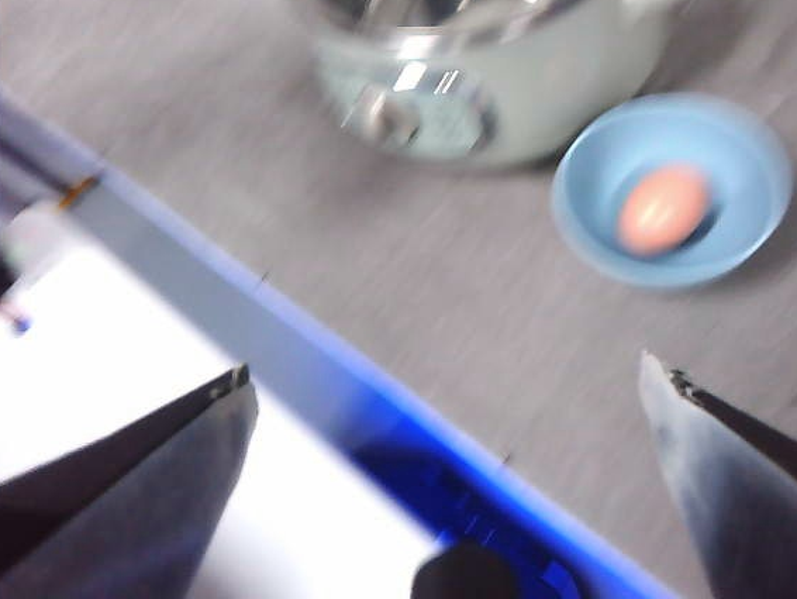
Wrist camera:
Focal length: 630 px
To centre the steamer in the photo, should the camera be panned left or right?
Answer:
right
Which way should the camera turn, left or right, for the steamer to leave the frame before whatever is at the centre of the current view does?
Answer:
left
